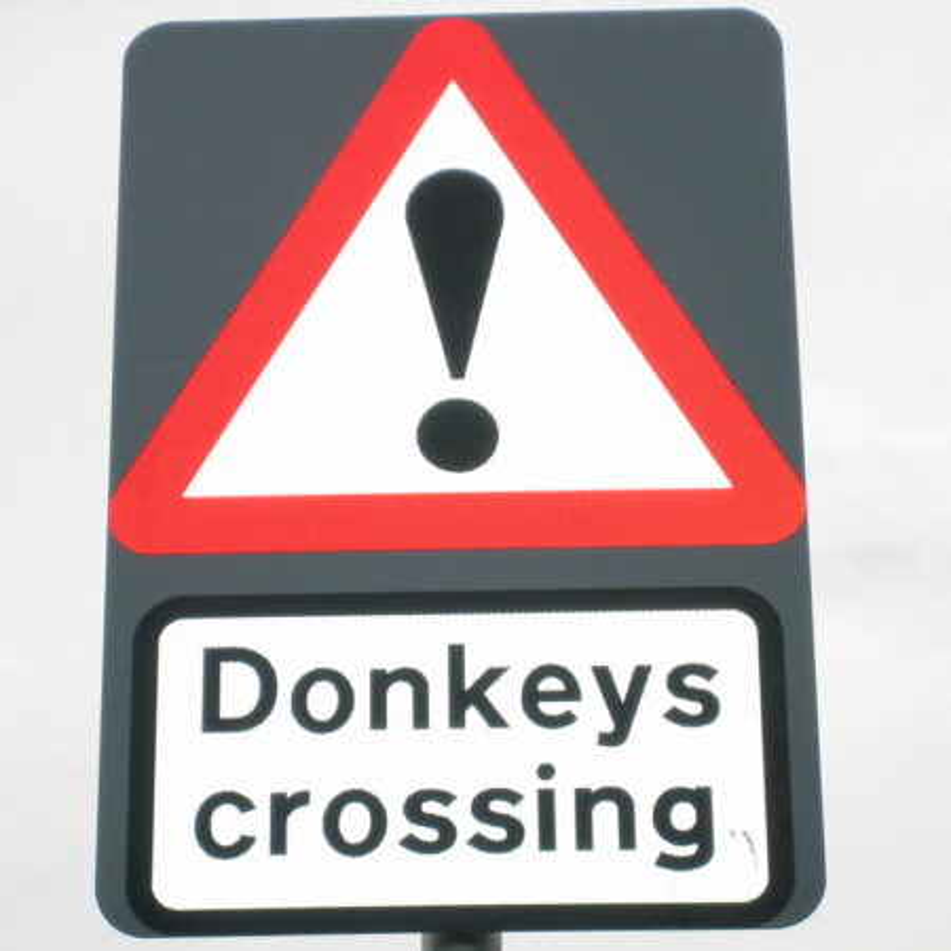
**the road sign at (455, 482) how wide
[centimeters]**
Roughly 59.5 cm.

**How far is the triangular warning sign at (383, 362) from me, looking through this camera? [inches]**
Roughly 87.1 in.

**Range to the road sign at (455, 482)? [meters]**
Roughly 2.178 m.

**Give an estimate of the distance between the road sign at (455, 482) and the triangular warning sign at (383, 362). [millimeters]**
Roughly 128 mm.

